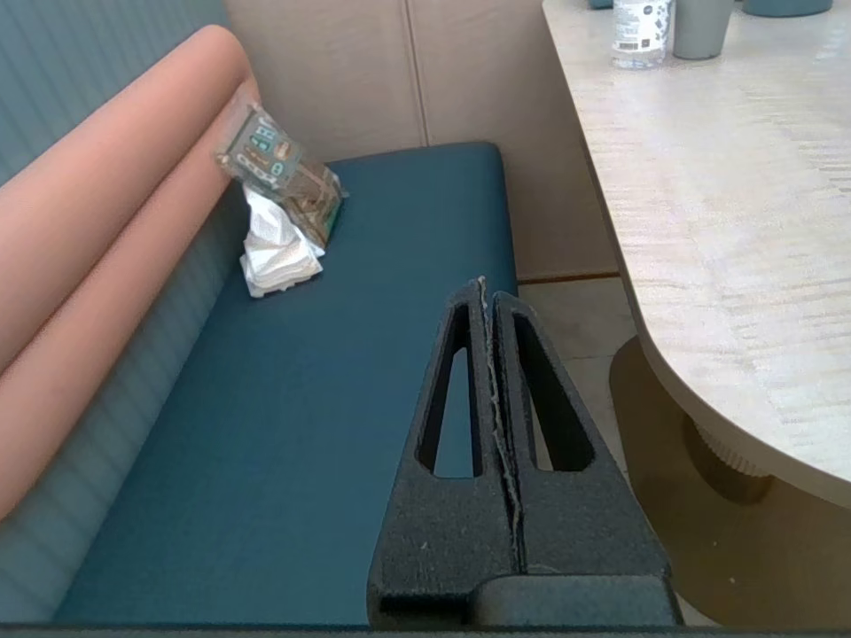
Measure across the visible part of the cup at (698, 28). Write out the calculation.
Actual size: about 6.3 cm
Opposite edges: (674, 28), (726, 30)
Size in pixels = sqrt((726 - 674)^2 + (30 - 28)^2) = 52 px
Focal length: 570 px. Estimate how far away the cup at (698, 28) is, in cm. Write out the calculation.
Distance = focal length * actual size / size in pixels = 570 * 6.3 / 52 = 69.1 cm
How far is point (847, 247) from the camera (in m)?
0.416
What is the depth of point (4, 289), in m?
0.562
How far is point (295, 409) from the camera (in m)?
0.799
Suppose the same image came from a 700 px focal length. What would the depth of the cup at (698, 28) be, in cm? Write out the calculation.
Distance = focal length * actual size / size in pixels = 700 * 6.3 / 52 = 84.8 cm
